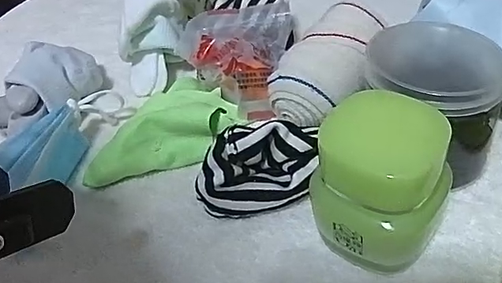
> Of two statements, 'the green jar is left of the centre' and 'the green jar is right of the centre', which is true, the first or the second?
a) the first
b) the second
b
> If a grasp were aimed at the exact centre of this view, on which side of the gripper would the green jar be, left or right?
a) left
b) right
b
